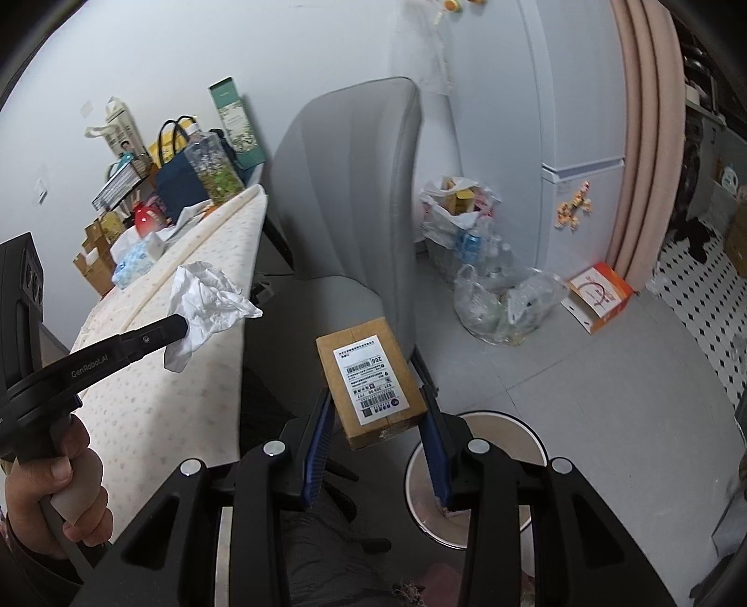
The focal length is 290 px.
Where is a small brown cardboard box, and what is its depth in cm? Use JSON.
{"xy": [372, 384], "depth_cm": 10.5}
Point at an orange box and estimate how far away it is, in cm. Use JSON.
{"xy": [600, 293], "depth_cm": 83.0}
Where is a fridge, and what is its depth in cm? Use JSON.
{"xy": [551, 127], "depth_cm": 49.8}
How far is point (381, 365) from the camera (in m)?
0.109
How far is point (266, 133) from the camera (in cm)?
80.8
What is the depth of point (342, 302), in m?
0.684
